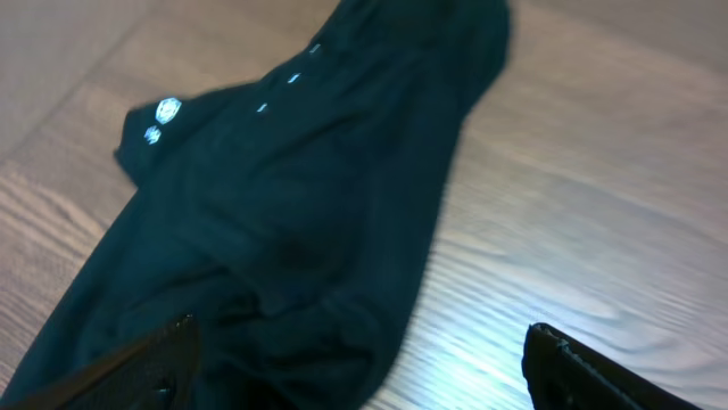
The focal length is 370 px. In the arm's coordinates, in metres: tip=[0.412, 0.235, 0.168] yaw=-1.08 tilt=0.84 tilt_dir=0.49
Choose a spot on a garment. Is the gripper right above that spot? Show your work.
Garment: pixel (266, 239)
Where the gripper would land: (360, 347)
Gap right in the picture ≈ -0.067 m
Gap up in the picture ≈ 0.071 m
Picture right, in the arm's axes = (cos(yaw), sin(yaw)) = (cos(-1.08), sin(-1.08)) = (0.471, -0.882)
Picture up, in the arm's axes = (-sin(yaw), cos(yaw)) = (0.882, 0.471)
Move = gap right × picture right + gap up × picture up = -0.067 × (0.471, -0.882) + 0.071 × (0.882, 0.471) = (0.031, 0.093) m
Target = tip + move = (0.412, 0.235) + (0.031, 0.093) = (0.443, 0.328) m
Distance to move = √(0.031² + 0.093²) = 0.098 m
Lined up (within 0.02 m)? 0.098 ≥ 0.02, so no
